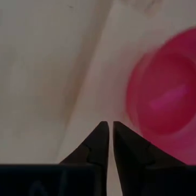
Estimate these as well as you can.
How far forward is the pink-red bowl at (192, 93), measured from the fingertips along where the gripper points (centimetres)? 6.1cm.
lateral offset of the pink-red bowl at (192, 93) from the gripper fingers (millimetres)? Right: 81mm.
